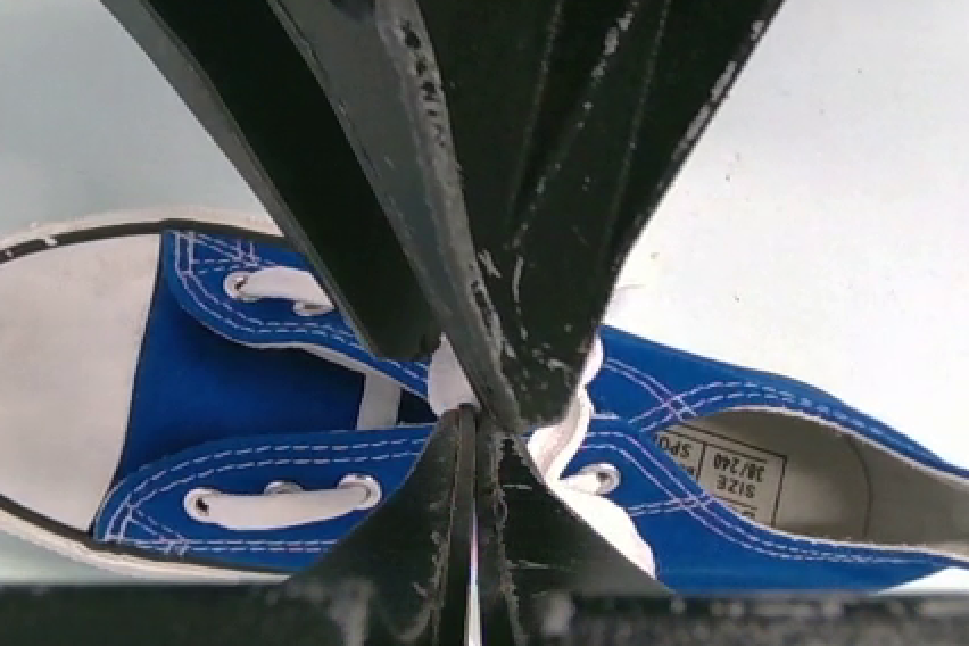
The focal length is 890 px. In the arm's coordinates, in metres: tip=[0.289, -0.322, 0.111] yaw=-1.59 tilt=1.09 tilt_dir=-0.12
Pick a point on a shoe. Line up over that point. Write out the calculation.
Shoe: pixel (142, 392)
Going straight down, the gripper lands at: (474, 437)
Offset right in the picture ≈ -0.063 m
Offset up in the picture ≈ 0.013 m
Picture right, in the arm's axes = (cos(yaw), sin(yaw)) = (cos(-1.59), sin(-1.59)) = (-0.019, -1.000)
Picture up, in the arm's axes = (-sin(yaw), cos(yaw)) = (1.000, -0.019)
Move = offset right × picture right + offset up × picture up = -0.063 × (-0.019, -1.000) + 0.013 × (1.000, -0.019) = (0.014, 0.063) m
Target = tip + move = (0.289, -0.322) + (0.014, 0.063) = (0.303, -0.259) m
Length of the move = √(0.014² + 0.063²) = 0.065 m
Already lined up (within 0.02 m)? 0.065 ≥ 0.02, so no
